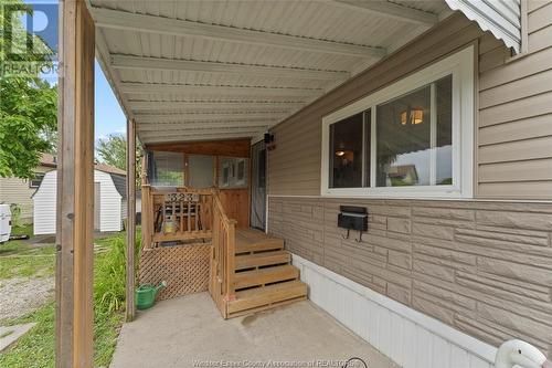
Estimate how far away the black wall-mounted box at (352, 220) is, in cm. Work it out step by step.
Opposite edges: (337, 218), (368, 218)
Physical size ≈ 35.4 cm
Size in pixels = 368 - 337 = 31 px
Focal length ≈ 270 px
Depth = focal length × physical size / size in pixels = 270 × 35.4 / 31 = 308.3 cm
